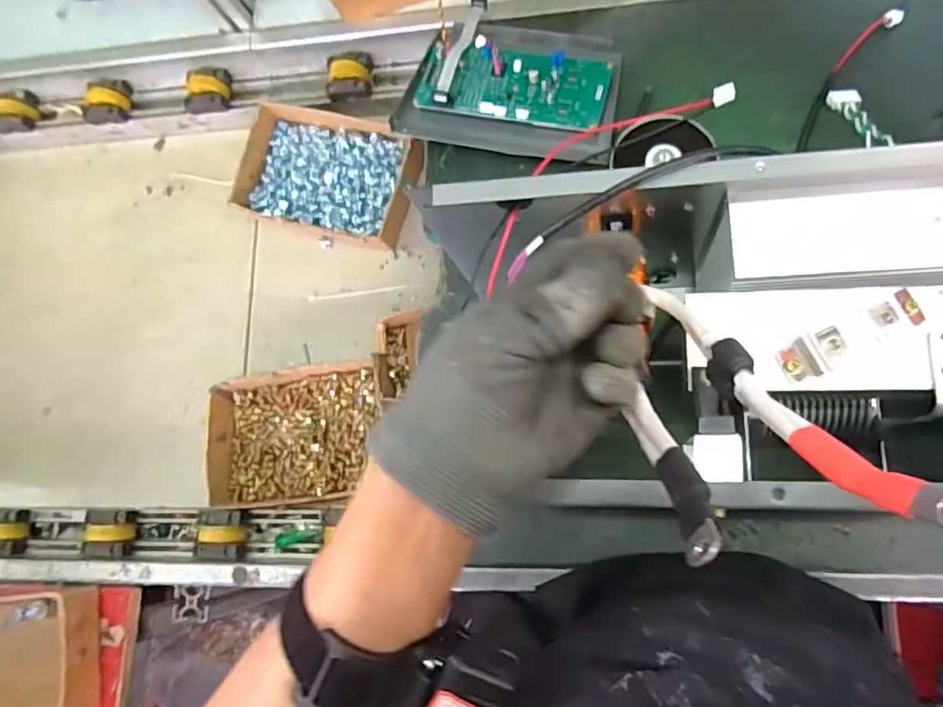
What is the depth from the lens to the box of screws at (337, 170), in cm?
73.6
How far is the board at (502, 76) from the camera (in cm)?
61.4
